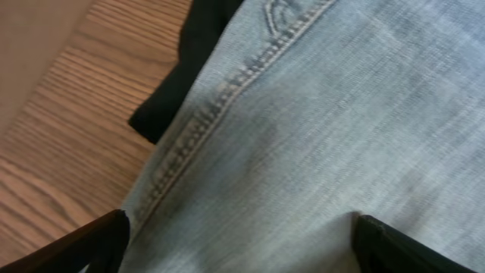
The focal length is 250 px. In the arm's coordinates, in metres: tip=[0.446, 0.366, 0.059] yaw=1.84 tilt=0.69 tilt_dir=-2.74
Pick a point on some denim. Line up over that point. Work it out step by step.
Denim: pixel (327, 127)
Spot straight below the gripper: (243, 222)
Gap right in the image: about 0.036 m
Gap up in the image: about 0.040 m
Image right, in the arm's axes = (cos(yaw), sin(yaw)) = (cos(1.84), sin(1.84)) = (-0.266, 0.964)
Image up, in the arm's axes = (-sin(yaw), cos(yaw)) = (-0.964, -0.266)
Move = gap right * image right + gap up * image up = 0.036 * (-0.266, 0.964) + 0.040 * (-0.964, -0.266) = (-0.048, 0.024) m
Target = tip + move = (0.446, 0.366) + (-0.048, 0.024) = (0.398, 0.390) m
Length of the move = sqrt((-0.048)^2 + 0.024^2) = 0.054 m
Lined up before the move (within 0.02 m)? 0.054 >= 0.02, so no
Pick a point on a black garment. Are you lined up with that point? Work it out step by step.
Black garment: pixel (148, 112)
Spot straight below the gripper: (243, 222)
Gap right in the image: about -0.052 m
Gap up in the image: about 0.053 m
Image right, in the arm's axes = (cos(yaw), sin(yaw)) = (cos(1.84), sin(1.84)) = (-0.266, 0.964)
Image up, in the arm's axes = (-sin(yaw), cos(yaw)) = (-0.964, -0.266)
Move = gap right * image right + gap up * image up = -0.052 * (-0.266, 0.964) + 0.053 * (-0.964, -0.266) = (-0.037, -0.064) m
Target = tip + move = (0.446, 0.366) + (-0.037, -0.064) = (0.409, 0.302) m
Length of the move = sqrt((-0.037)^2 + (-0.064)^2) = 0.074 m
Lined up (within 0.02 m)? 0.074 >= 0.02, so no
